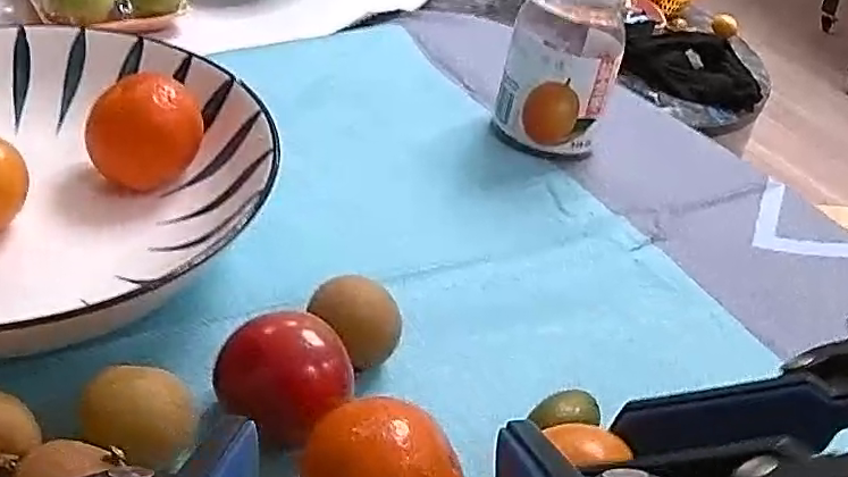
Prompt: Find the smaller orange at (142, 132) in the image. Is the jar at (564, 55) to the right or left of it?
Response: right

Prompt: Quick one: the smaller orange at (142, 132) narrower than 3 in? (Y/N)
Response: Y

Prompt: Moving the smaller orange at (142, 132) toward the jar: up or down, as seen in the picture?
Response: up

